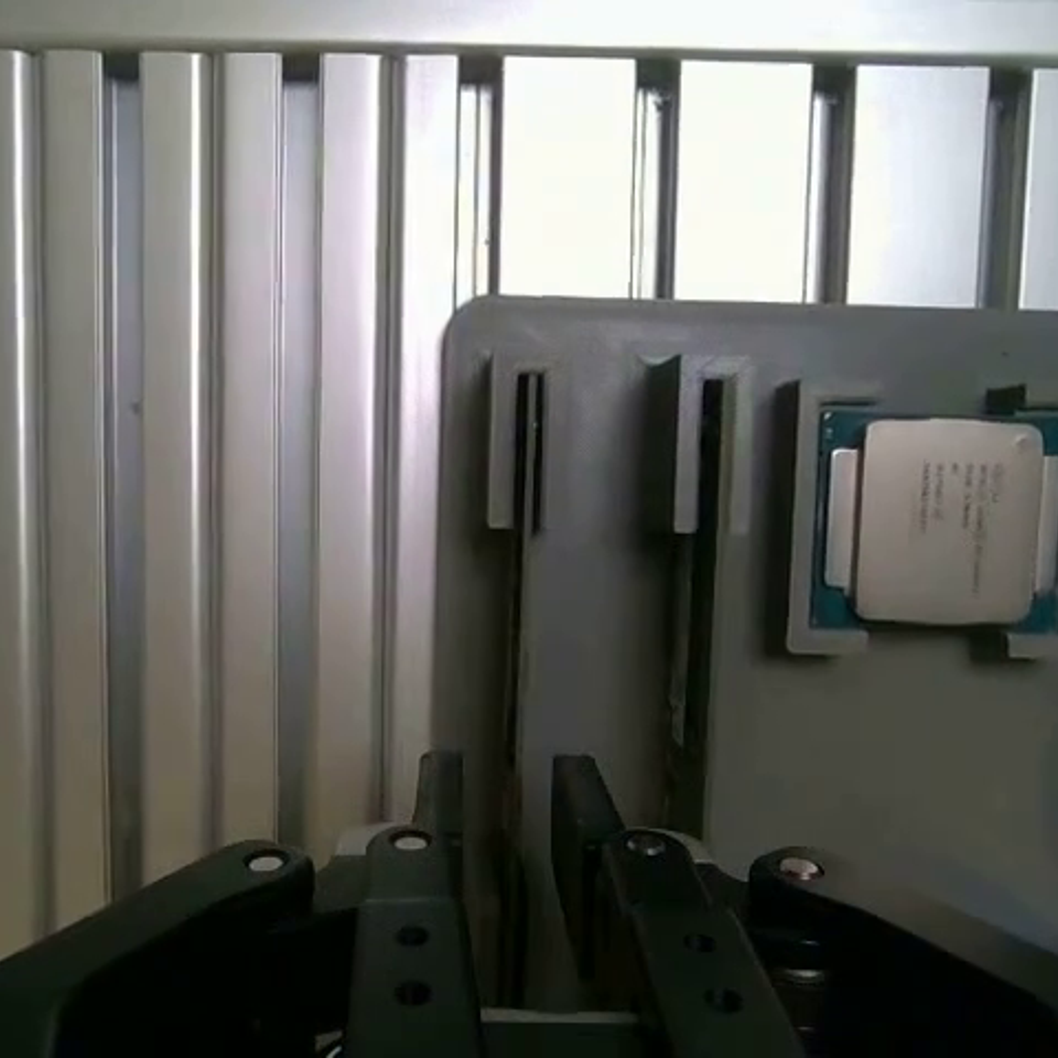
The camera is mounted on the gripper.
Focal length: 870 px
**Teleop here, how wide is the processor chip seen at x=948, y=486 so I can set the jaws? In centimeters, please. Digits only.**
3.8

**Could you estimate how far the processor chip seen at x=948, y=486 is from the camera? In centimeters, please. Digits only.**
17.7

